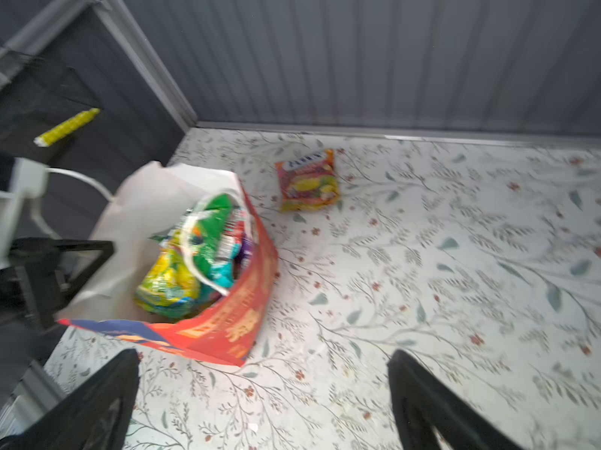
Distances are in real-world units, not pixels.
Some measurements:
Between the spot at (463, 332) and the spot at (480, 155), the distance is 302 millimetres.
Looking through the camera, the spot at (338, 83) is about 541 millimetres away.
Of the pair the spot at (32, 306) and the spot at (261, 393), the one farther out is the spot at (261, 393).
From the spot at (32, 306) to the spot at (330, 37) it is 550 millimetres.
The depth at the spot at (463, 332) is 397 millimetres.
